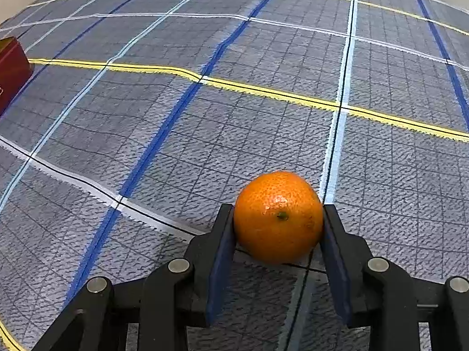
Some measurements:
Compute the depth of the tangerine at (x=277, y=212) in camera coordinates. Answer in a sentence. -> The camera is 0.101m from the tangerine at (x=277, y=212).
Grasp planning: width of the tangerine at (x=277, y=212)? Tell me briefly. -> About 0.035m.
